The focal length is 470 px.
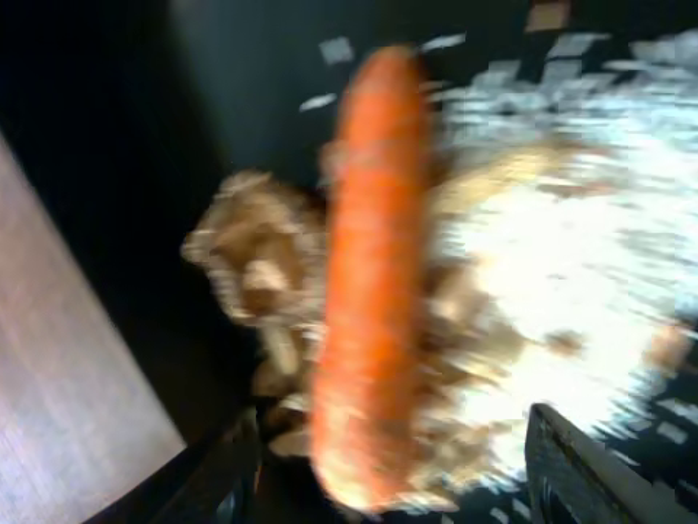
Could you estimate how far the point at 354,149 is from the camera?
0.399 ft

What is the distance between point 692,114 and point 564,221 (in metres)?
0.045

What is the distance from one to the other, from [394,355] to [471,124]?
0.068 metres

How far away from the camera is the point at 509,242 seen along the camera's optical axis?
0.135 meters

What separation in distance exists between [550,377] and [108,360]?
6.16 inches

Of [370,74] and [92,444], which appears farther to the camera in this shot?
[92,444]

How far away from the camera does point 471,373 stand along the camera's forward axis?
0.475 feet

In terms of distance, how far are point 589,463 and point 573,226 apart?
8.3 cm

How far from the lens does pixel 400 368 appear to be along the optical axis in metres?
0.127

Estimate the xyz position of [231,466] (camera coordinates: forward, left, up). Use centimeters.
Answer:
(8.2, 2.0, -3.5)

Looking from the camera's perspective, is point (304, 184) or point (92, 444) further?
point (92, 444)

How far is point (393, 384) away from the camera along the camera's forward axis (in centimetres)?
12.7

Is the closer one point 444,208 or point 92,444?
point 444,208

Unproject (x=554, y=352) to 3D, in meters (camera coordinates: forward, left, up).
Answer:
(0.147, -0.067, -0.029)

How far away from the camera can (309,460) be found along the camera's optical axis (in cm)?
17.6

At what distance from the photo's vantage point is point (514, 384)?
5.91 inches

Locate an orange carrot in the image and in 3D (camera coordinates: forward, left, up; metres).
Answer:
(374, 262), at (0.122, -0.007, 0.000)

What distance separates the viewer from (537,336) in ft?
0.473
